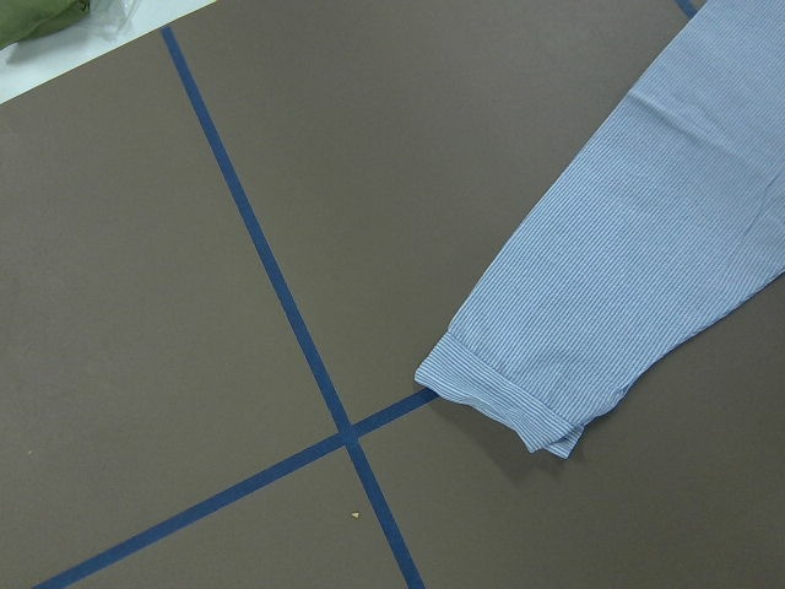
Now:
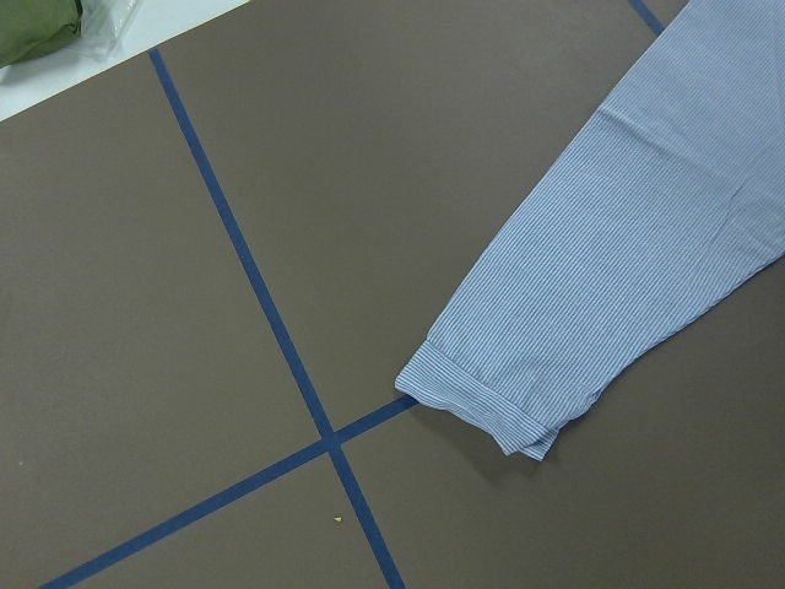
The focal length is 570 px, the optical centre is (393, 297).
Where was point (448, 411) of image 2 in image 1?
[470, 406]
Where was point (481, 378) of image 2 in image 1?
[504, 372]
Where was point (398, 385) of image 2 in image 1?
[418, 378]
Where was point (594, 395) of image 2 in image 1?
[621, 392]
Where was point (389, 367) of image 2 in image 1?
[409, 359]
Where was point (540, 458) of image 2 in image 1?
[565, 455]
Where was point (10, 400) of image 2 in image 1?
[19, 388]
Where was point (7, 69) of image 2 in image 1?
[14, 47]
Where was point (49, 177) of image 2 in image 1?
[58, 158]
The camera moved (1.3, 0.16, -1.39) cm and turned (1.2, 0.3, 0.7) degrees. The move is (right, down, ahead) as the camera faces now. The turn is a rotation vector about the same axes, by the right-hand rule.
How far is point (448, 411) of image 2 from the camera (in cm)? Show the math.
In image 1: (470, 406)
Lens distortion: small
With the camera's turn undone = (470, 406) rotated by (-1.2, -0.3, -0.7) degrees = (469, 417)
Parallax in x = 469 - 448 = 21 px
Pixels from centre = 469 - 393 = 76 px
Depth = (focal length * move right - pixels from centre * move ahead) / parallax = (570 * 1.3 - 76 * (-1.39)) / 21 = (741 - (-105.64)) / 21 = 846.64 / 21 = 40.3 cm
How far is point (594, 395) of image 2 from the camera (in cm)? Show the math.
In image 1: (621, 392)
Lens distortion: small
With the camera's turn undone = (621, 392) rotated by (-1.2, -0.3, -0.7) degrees = (620, 401)
Parallax in x = 620 - 594 = 26 px
Pixels from centre = 620 - 393 = 227 px
Depth = (focal length * move right - pixels from centre * move ahead) / parallax = (570 * 1.3 - 227 * (-1.39)) / 26 = (741 - (-315.53)) / 26 = 1056.53 / 26 = 40.6 cm
